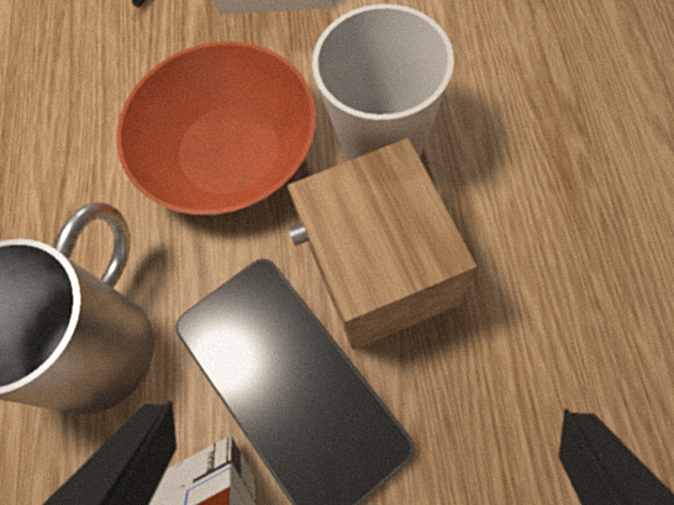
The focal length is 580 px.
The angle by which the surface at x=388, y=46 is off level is 83 deg.
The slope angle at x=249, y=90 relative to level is 43 deg.
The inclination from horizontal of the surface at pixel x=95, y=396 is 90 deg.
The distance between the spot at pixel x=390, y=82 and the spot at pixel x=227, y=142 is 5 in.
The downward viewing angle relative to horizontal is 69 deg.
